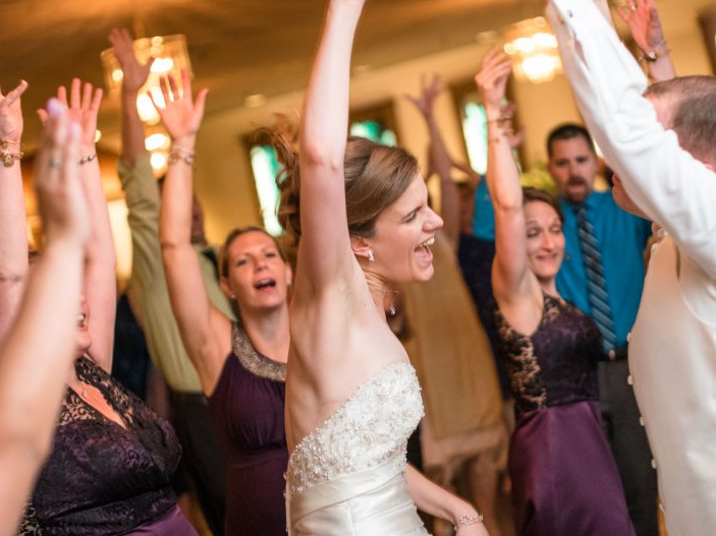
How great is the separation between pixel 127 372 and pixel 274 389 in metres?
1.85

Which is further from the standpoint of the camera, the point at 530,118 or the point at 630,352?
the point at 530,118

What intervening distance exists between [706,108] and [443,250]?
9.24ft

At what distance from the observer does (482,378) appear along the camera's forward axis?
474 cm

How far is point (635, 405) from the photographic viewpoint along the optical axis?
3.70m

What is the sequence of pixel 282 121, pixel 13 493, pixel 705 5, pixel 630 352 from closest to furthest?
pixel 13 493
pixel 630 352
pixel 282 121
pixel 705 5

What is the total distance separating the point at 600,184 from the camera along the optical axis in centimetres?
1005

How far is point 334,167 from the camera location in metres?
1.59

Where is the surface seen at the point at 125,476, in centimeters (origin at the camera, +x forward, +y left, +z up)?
(220, 51, -46)

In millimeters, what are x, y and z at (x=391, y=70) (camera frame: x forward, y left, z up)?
(10534, -355, 2081)

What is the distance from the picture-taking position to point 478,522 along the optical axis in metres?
2.04

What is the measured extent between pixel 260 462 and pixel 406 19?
5.90 m

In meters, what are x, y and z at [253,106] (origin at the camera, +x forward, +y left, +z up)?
(10.39, 1.09, 1.68)

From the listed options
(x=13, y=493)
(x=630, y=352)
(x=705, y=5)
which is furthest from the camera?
(x=705, y=5)

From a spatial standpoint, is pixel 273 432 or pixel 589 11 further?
pixel 273 432

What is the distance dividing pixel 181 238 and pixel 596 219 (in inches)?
84.4

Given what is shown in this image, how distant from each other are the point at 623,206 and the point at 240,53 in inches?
237

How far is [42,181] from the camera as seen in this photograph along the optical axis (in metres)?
0.97

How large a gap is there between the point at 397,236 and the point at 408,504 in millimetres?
526

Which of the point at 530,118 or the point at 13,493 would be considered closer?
the point at 13,493

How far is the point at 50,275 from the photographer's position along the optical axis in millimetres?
1008

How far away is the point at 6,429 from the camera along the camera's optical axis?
98 centimetres

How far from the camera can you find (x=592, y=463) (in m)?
2.91
